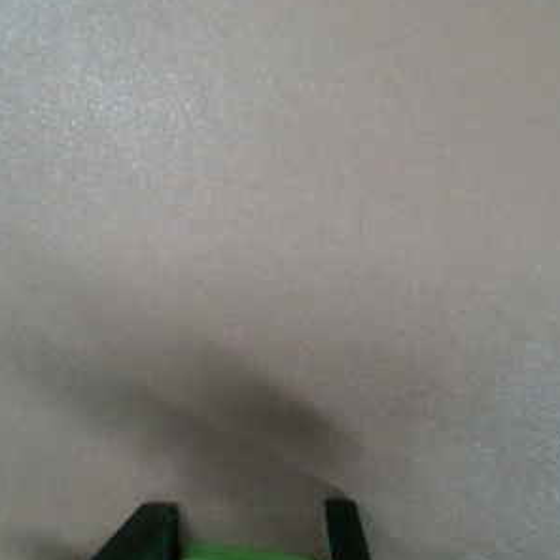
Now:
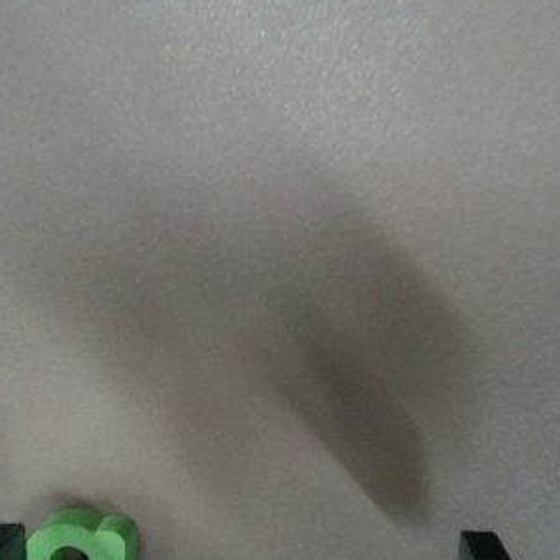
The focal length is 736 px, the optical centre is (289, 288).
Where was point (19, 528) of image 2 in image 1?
on the gripper
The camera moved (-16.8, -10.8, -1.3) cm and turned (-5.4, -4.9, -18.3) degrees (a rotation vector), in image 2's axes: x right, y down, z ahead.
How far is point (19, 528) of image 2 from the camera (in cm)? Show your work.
Match in image 1: it moves with the camera, so can't triangulate
Estimated depth ≈ 15.1 cm
